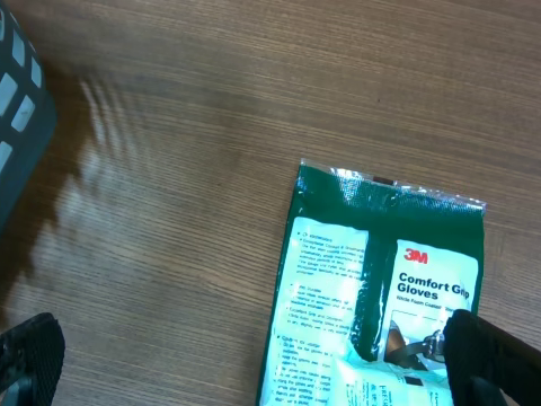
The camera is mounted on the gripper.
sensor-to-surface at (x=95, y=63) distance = 0.289 m
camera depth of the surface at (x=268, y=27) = 0.307 m
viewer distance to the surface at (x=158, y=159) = 0.273 m
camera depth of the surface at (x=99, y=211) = 0.262 m
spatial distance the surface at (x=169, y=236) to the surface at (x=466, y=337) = 0.211 m
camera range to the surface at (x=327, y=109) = 0.292 m
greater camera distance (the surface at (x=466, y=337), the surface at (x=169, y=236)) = the surface at (x=169, y=236)
